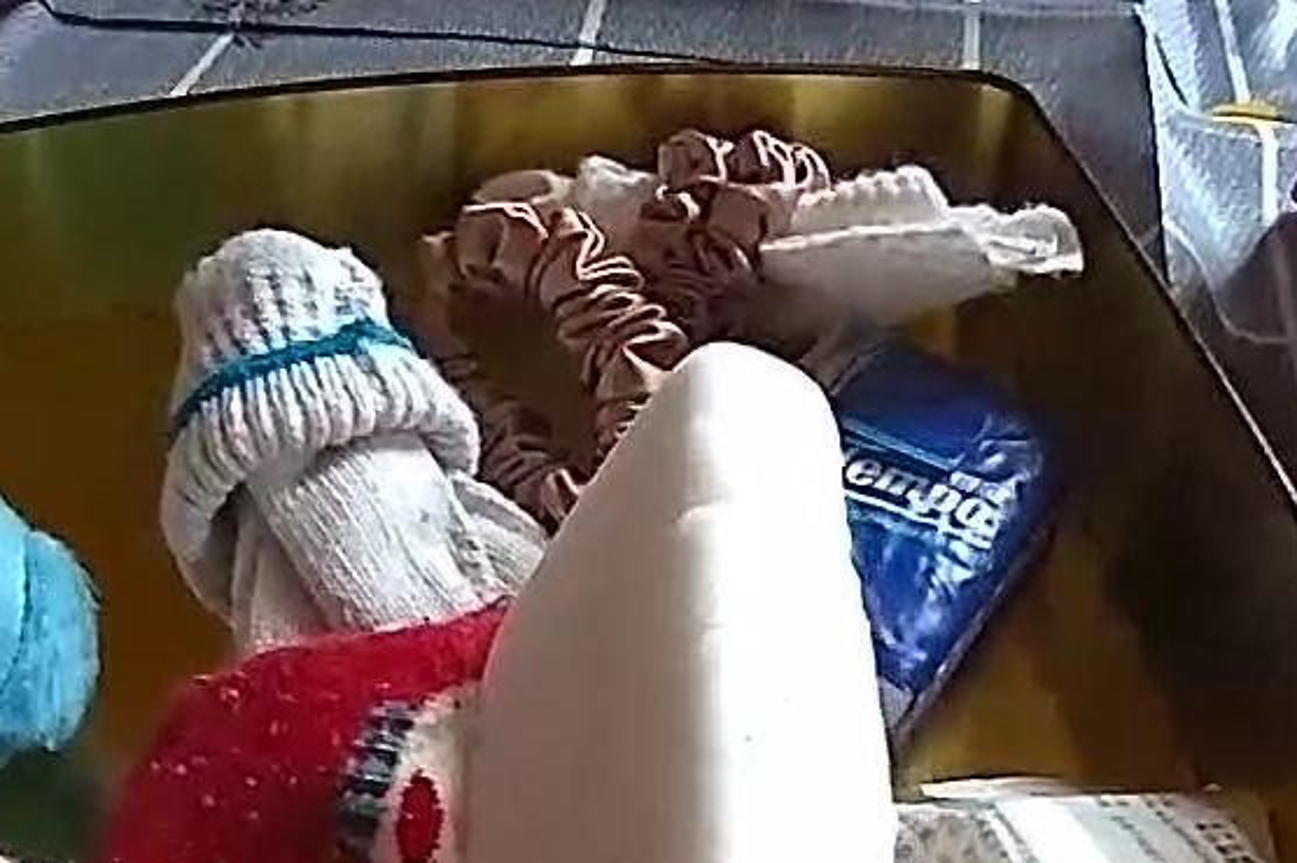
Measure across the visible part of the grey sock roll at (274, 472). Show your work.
Real span ≈ 5.2 cm
Endpoints: (164, 538), (441, 373)
Span in the image = √((441 - 164)² + (538 - 373)²) = 322 px
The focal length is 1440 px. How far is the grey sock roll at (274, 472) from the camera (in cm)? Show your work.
Distance = focal length · real span / span in the image = 1440 · 5.2 / 322 = 23.3 cm
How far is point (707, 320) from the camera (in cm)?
26.6
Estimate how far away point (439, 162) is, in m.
0.28
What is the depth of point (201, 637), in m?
0.24
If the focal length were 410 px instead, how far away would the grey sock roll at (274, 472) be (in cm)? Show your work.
Distance = focal length · real span / span in the image = 410 · 5.2 / 322 = 6.6 cm
